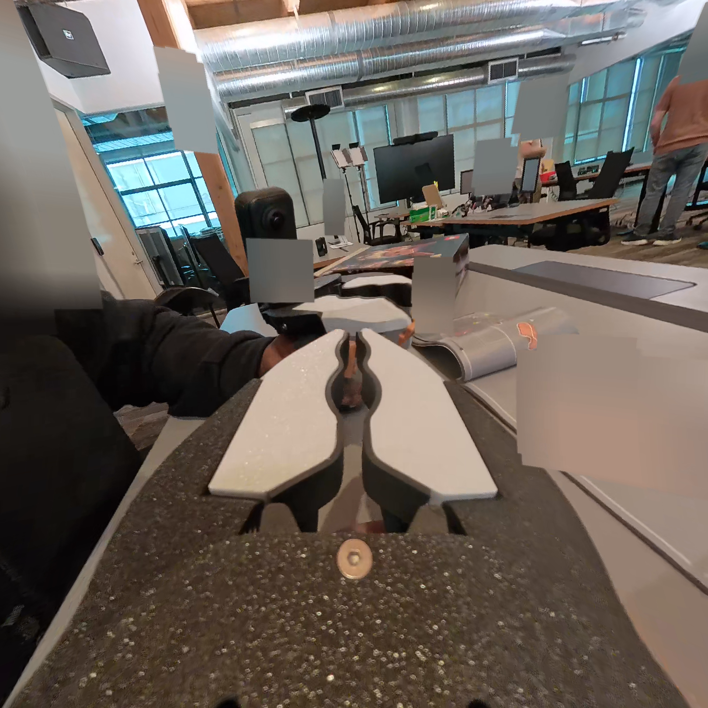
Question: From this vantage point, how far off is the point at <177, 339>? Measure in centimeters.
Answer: 33.6cm

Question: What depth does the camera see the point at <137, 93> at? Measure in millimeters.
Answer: 3214mm

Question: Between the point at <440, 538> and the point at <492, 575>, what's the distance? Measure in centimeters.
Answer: 0.9cm

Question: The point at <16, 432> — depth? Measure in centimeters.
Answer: 20.4cm

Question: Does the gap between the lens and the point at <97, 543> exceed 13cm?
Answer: yep

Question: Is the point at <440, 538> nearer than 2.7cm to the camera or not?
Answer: nope

